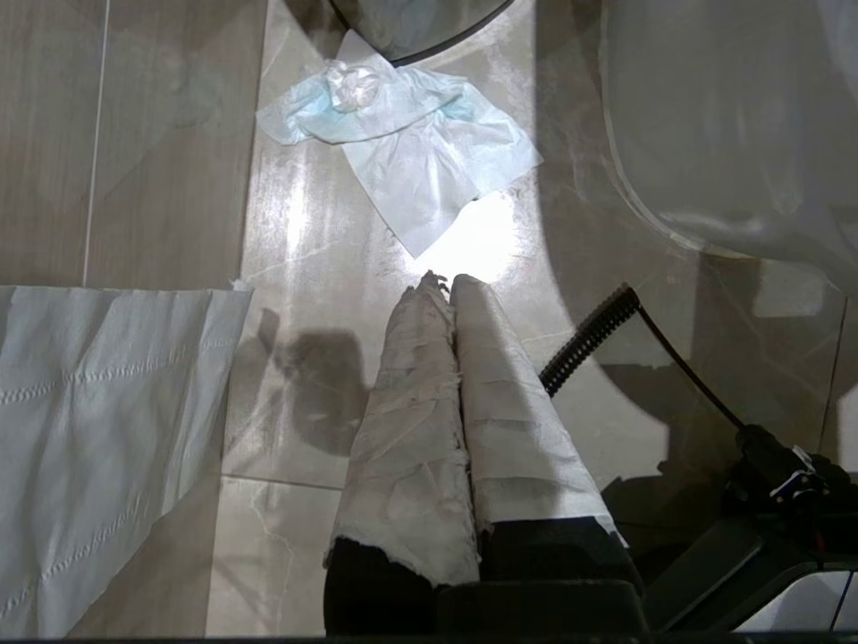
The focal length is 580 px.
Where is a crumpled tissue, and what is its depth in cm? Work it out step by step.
Position in the image: (407, 153)
Edge pixels: (326, 73), (476, 198)
Size in pixels = sqrt((476 - 326)**2 + (198 - 73)**2) = 195 px
True size ~ 19.1 cm
Depth = focal length * true size / size in pixels = 580 * 19.1 / 195 = 56.8 cm
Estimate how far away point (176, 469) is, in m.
0.231
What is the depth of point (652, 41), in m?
0.481
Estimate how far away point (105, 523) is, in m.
0.174
